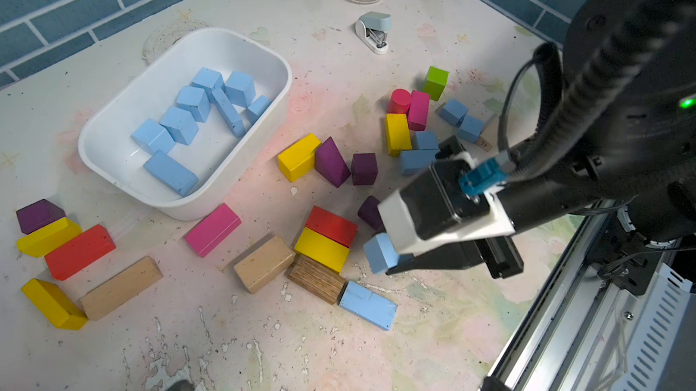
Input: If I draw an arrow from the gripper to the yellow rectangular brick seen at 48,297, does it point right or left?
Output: left
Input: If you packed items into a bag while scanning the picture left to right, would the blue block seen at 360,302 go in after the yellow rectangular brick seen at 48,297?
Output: yes
